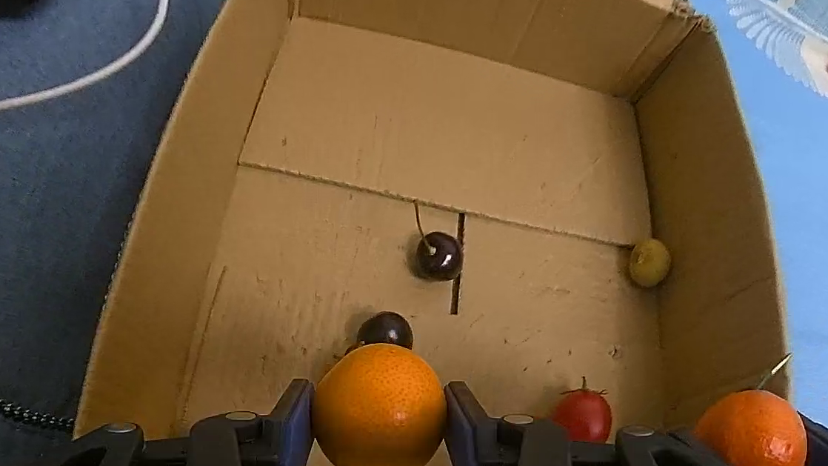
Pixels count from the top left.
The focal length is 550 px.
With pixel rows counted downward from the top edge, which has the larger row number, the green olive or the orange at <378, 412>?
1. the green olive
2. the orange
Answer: 2
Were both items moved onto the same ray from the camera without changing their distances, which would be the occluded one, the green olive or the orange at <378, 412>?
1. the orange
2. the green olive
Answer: 2
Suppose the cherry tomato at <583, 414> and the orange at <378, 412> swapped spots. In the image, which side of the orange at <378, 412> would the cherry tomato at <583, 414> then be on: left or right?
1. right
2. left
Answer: 2
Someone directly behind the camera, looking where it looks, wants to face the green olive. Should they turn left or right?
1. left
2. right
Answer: 2
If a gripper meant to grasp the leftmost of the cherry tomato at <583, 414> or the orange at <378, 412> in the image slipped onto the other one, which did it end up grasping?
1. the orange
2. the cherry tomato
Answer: 2
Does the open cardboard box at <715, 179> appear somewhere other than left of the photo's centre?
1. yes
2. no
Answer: 1
